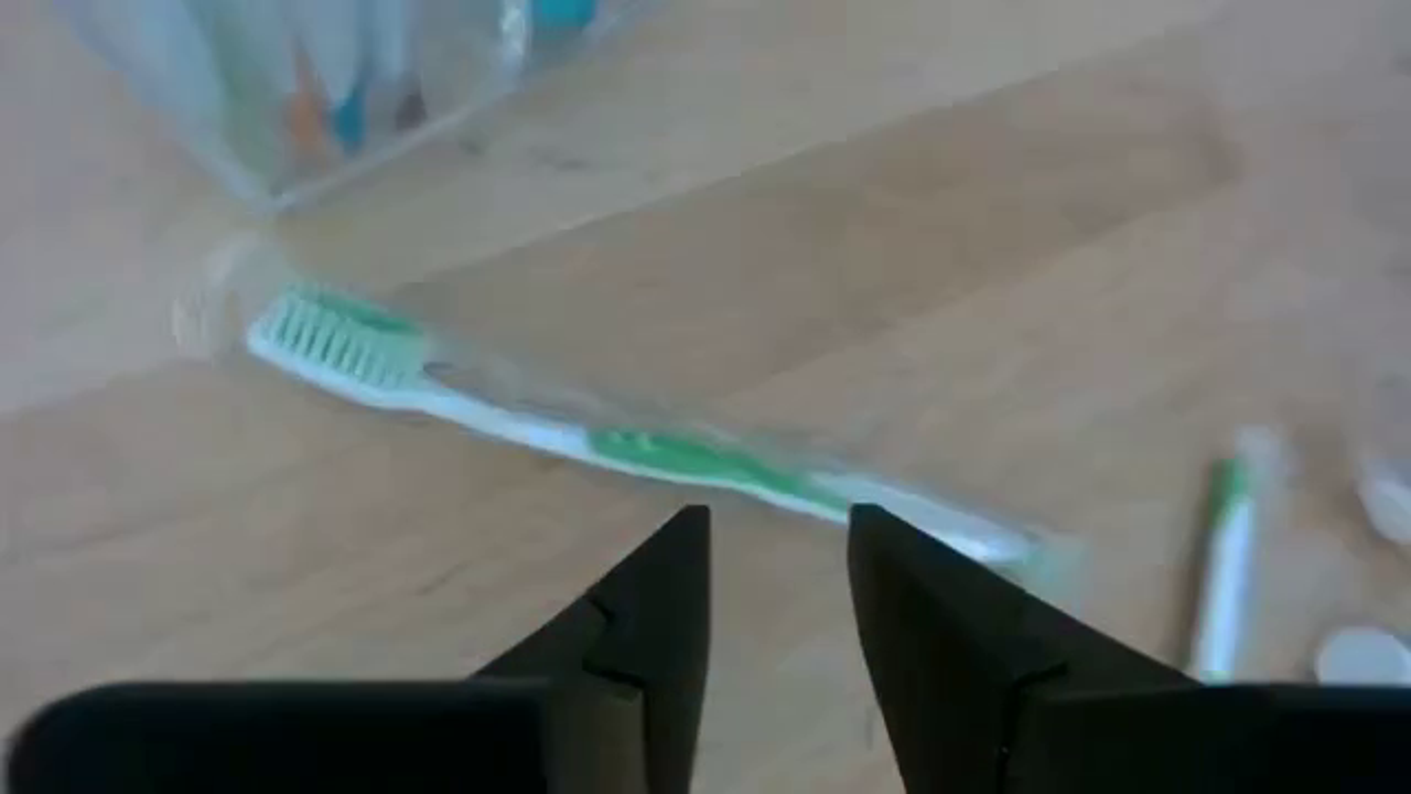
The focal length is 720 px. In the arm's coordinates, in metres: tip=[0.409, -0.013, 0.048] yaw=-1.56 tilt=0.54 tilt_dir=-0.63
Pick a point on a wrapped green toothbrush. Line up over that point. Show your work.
Wrapped green toothbrush: at (598, 433)
Where the gripper would land: (681, 509)
Error right in the picture ≈ -0.019 m
Error up in the picture ≈ 0.016 m
Picture right, in the arm's axes = (cos(yaw), sin(yaw)) = (cos(-1.56), sin(-1.56)) = (0.011, -1.000)
Picture up, in the arm's axes = (-sin(yaw), cos(yaw)) = (1.000, 0.011)
Move = error right · picture right + error up · picture up = -0.019 · (0.011, -1.000) + 0.016 · (1.000, 0.011) = (0.016, 0.019) m
New position = tip + move = (0.409, -0.013) + (0.016, 0.019) = (0.425, 0.006) m
Length of the move = √(0.016² + 0.019²) = 0.025 m
Already lined up (within 0.02 m)? 0.025 ≥ 0.02, so no
